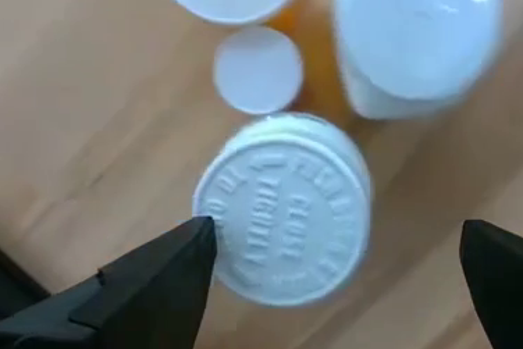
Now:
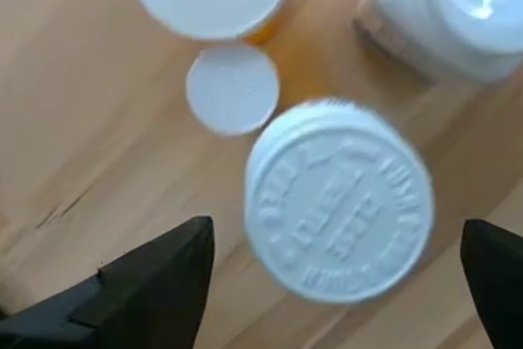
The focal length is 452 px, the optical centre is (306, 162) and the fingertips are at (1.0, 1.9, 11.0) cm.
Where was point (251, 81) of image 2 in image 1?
[272, 62]
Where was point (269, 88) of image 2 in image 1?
[290, 70]
